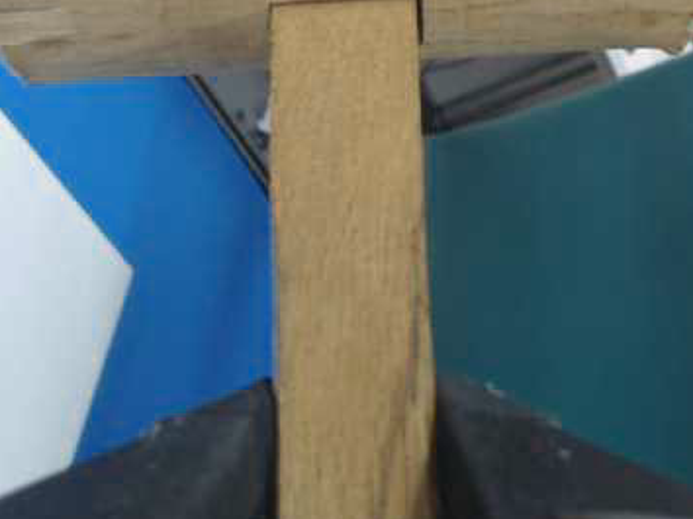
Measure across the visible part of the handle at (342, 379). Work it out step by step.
True size ≈ 1.8 cm
Edges: (275, 382), (433, 377)
Size in pixels = √((433 − 275)² + (382 − 377)²) = 158 px
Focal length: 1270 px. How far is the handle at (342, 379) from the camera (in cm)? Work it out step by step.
Distance from the camera = focal length × true size / size in pixels = 1270 × 1.8 / 158 = 14.5 cm
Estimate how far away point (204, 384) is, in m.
0.586
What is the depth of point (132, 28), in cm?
15.8
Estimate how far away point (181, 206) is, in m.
0.621
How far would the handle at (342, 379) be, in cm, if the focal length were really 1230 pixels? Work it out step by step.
Distance from the camera = focal length × true size / size in pixels = 1230 × 1.8 / 158 = 14.0 cm
